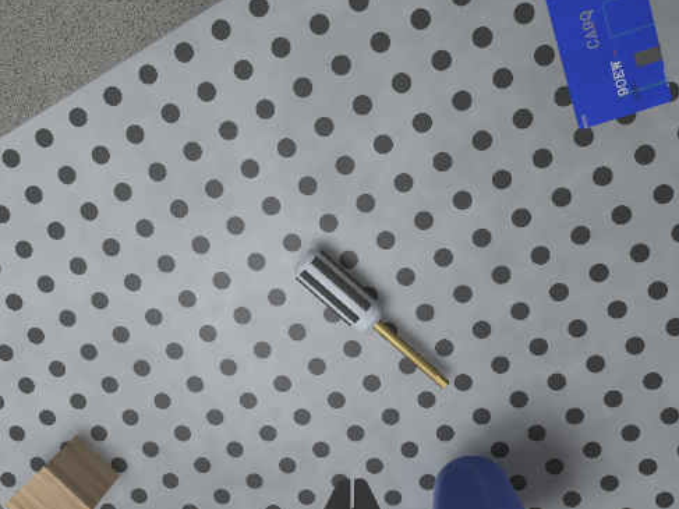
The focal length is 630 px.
Q: Find the distance between pixel [633, 460] and the camera.
A: About 410 mm
Q: what depth is the screwdriver located at [354, 304] at
A: About 382 mm
Q: For this image, determine the depth of the cube located at [64, 485].
A: About 402 mm
